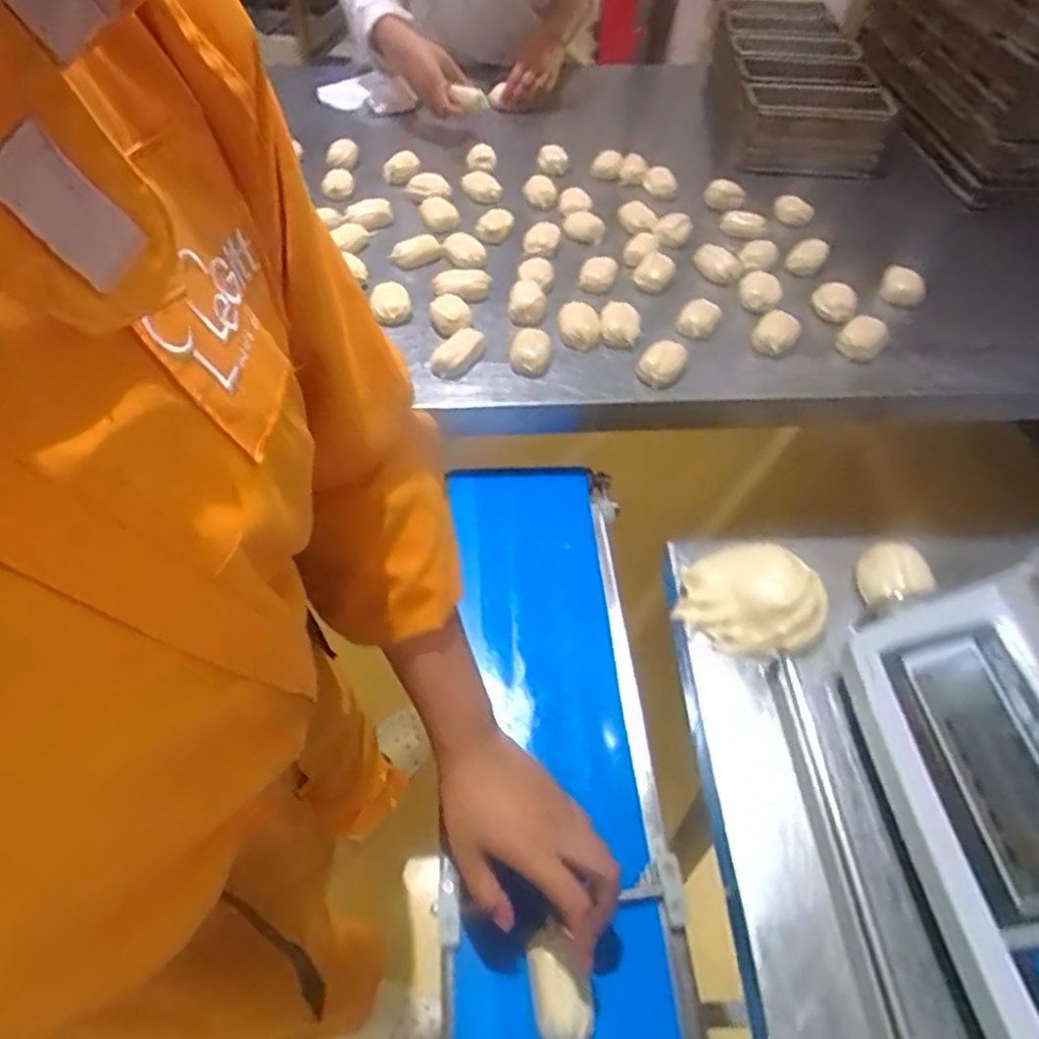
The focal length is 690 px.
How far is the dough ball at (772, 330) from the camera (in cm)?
78.0
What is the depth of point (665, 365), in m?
0.71
